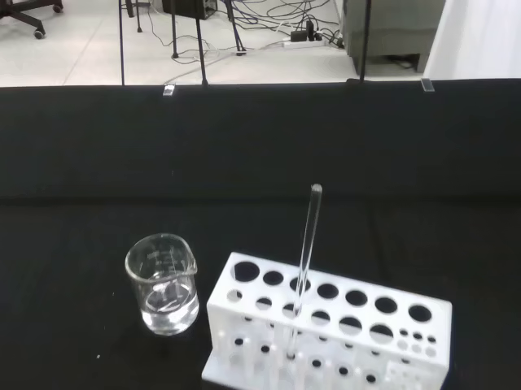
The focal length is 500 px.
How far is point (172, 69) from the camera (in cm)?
255.4
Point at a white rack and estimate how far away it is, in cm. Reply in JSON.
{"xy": [326, 328], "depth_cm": 46.3}
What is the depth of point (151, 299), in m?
0.523
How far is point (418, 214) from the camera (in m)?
0.699
